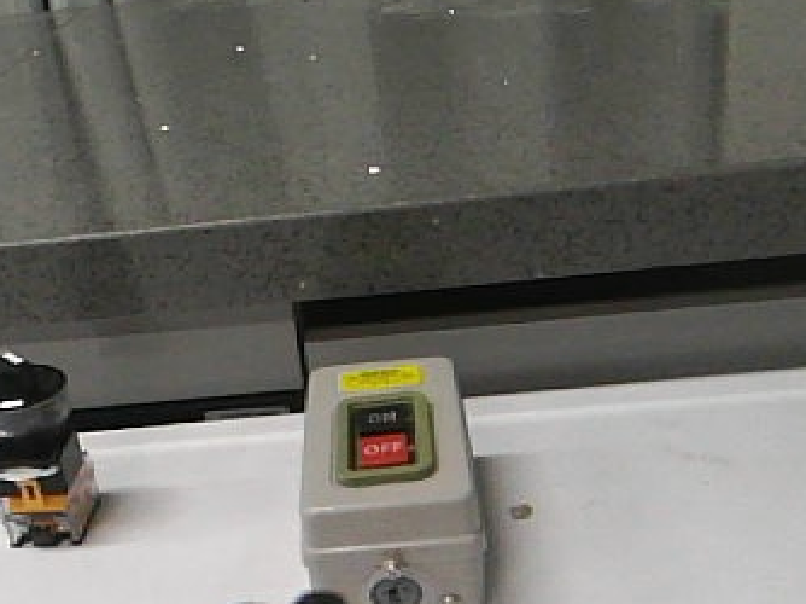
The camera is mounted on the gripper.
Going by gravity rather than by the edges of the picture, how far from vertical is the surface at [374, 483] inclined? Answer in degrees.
about 82°
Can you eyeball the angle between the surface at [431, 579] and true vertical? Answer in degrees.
about 0°
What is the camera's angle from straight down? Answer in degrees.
about 66°
